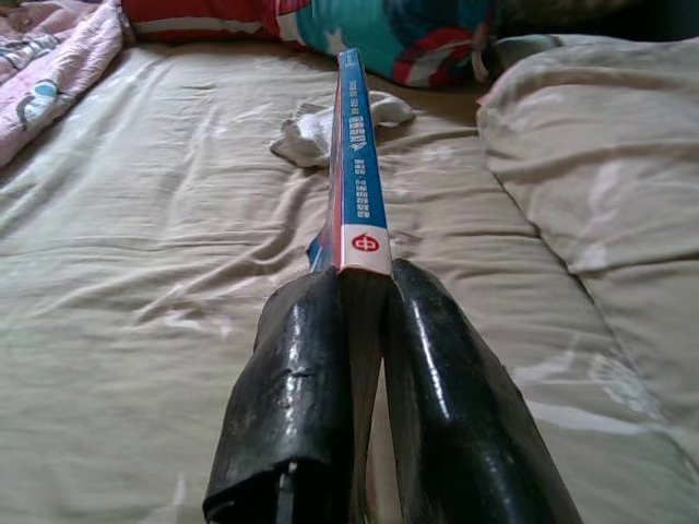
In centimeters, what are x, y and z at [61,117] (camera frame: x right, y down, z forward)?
(-46.6, -23.0, 71.3)

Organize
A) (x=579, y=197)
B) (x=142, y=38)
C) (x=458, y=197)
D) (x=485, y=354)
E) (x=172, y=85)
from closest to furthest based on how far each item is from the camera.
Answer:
(x=485, y=354) → (x=579, y=197) → (x=458, y=197) → (x=172, y=85) → (x=142, y=38)

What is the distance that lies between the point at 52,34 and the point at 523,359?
1.169 m

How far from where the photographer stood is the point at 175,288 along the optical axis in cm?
41.8

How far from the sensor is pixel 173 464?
28.8 centimetres

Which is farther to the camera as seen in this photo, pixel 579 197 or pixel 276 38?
pixel 276 38

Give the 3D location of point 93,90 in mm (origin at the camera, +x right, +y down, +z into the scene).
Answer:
(-464, -308, 798)

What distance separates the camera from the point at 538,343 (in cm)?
34.3

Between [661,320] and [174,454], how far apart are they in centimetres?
33.0

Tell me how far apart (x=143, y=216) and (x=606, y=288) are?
18.81 inches

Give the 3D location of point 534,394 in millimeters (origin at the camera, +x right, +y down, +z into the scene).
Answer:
(134, 98, 310)

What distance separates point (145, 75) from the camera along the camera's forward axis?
33.11 inches

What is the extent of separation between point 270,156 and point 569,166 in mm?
377

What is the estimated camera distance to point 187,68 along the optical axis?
852mm

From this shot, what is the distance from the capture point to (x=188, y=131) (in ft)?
2.205

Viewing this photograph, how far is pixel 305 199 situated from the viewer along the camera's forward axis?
1.743 ft

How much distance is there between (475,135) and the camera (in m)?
0.602

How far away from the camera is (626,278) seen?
12.05 inches

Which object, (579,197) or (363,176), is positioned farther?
(579,197)

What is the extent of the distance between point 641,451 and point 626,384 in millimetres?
47

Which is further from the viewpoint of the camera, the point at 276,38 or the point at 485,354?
the point at 276,38

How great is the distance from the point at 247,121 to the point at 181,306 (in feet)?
1.259

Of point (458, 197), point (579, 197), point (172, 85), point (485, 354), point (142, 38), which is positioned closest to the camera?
point (485, 354)
